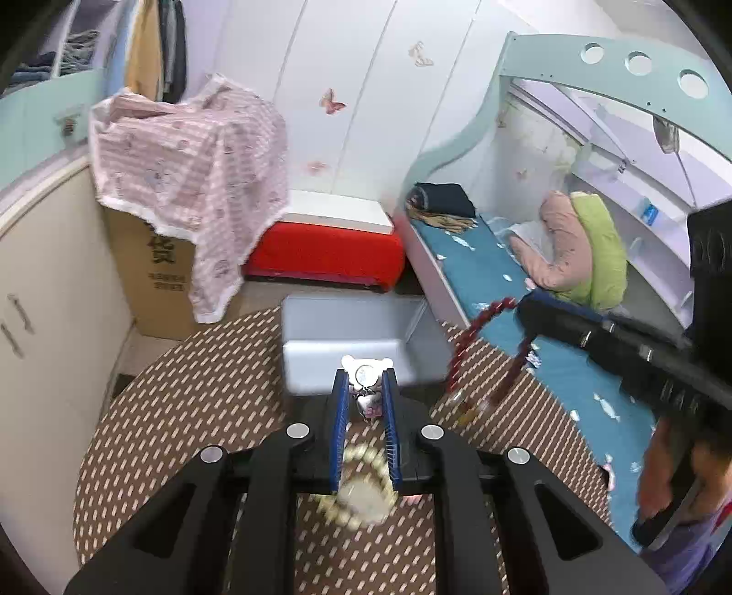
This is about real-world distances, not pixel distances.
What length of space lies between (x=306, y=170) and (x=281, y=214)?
35.9 centimetres

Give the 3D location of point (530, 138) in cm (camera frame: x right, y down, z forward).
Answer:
(100.4, -103.9, 130.7)

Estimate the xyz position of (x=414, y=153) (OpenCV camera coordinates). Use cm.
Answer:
(25.3, -82.9, 135.5)

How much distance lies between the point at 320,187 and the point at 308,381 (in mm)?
1376

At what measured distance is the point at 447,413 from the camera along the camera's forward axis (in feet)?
0.880

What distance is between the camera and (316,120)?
1.154 metres

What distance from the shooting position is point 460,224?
1.371m

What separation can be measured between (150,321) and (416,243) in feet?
4.057

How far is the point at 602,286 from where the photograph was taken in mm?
1037

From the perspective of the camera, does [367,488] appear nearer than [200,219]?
Yes

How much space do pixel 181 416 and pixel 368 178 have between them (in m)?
1.476

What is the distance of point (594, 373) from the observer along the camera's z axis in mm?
877

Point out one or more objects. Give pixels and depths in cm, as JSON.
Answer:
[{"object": "charm", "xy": [365, 381], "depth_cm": 11.9}]

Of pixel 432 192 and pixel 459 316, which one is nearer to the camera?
pixel 459 316

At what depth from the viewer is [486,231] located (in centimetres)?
154.6

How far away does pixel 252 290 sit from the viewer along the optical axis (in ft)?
4.303

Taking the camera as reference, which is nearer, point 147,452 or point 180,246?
point 147,452

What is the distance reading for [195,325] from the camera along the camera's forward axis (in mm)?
929
